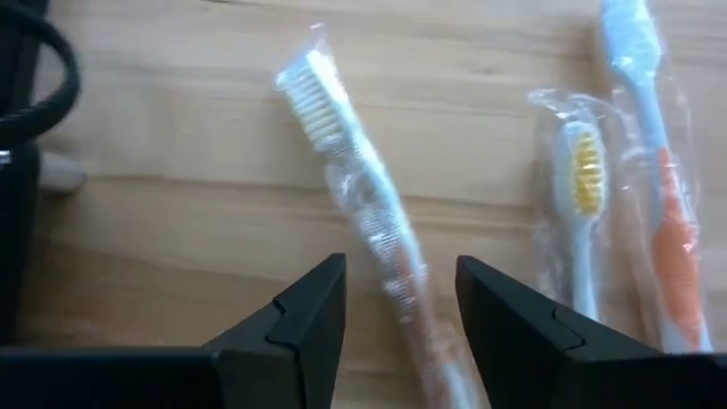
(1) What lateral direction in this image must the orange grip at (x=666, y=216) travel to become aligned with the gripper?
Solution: left
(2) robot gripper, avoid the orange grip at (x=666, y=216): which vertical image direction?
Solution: down
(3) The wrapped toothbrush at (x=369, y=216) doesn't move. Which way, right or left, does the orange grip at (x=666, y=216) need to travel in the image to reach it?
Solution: left
